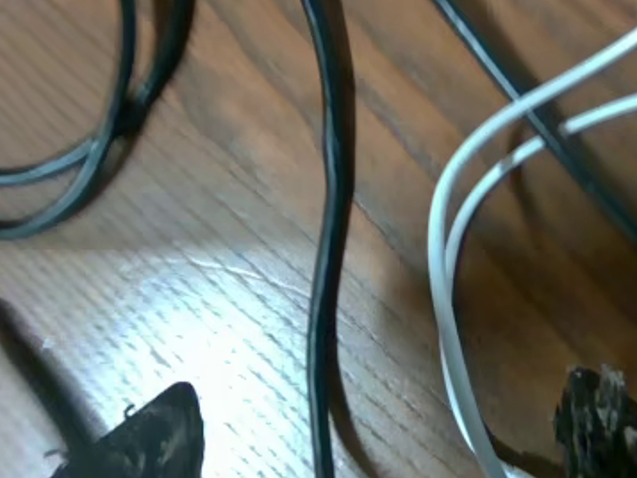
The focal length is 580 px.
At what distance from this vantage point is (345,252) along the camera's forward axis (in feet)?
0.467

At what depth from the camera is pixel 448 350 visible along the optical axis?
0.135 m

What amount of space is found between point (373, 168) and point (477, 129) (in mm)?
26

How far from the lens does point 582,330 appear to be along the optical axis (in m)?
0.128

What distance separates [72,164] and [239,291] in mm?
59

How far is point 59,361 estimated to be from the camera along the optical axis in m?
0.164

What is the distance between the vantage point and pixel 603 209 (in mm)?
125

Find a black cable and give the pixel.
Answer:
[334, 172]

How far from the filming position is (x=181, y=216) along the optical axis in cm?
15.4

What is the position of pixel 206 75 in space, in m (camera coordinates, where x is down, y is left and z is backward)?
(-0.042, 0.029, -0.151)

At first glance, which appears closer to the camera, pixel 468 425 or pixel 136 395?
pixel 468 425

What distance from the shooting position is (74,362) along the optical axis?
16.3cm

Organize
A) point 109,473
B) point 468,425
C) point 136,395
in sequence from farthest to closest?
point 136,395 → point 468,425 → point 109,473

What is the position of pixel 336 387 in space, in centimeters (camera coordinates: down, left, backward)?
(3.7, -0.5, -14.4)

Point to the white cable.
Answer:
(455, 352)

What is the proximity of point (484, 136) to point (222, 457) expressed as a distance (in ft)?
0.340

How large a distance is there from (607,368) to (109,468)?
106 millimetres

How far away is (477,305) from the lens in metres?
0.134

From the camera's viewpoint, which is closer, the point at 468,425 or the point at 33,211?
the point at 468,425
